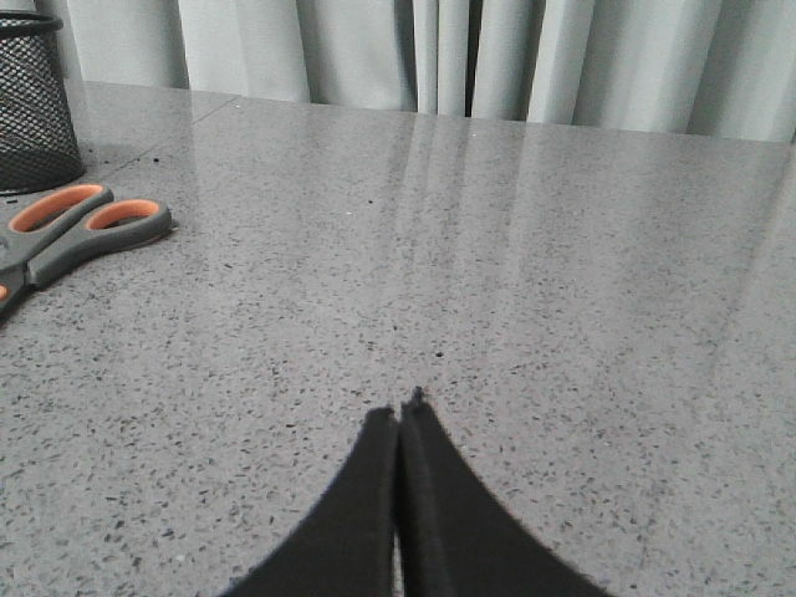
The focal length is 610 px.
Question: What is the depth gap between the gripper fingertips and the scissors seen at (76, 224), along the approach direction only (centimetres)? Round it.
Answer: 23 centimetres.

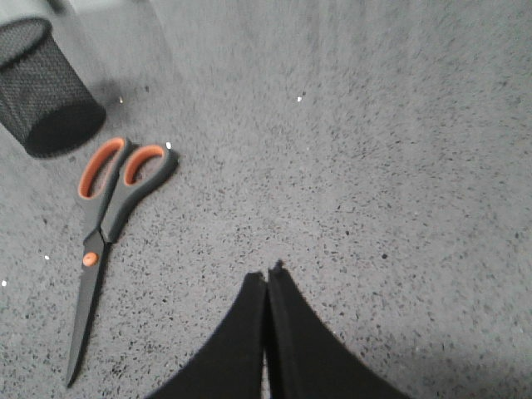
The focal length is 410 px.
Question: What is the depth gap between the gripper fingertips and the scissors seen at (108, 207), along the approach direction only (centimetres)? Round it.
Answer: 19 centimetres.

